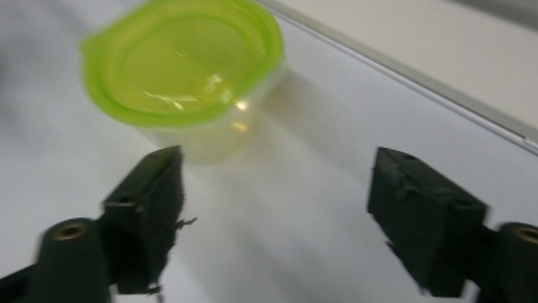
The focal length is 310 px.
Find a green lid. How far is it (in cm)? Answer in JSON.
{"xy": [188, 53], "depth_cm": 18.0}
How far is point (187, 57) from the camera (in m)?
0.179
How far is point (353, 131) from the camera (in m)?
0.196
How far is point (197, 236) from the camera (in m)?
0.172
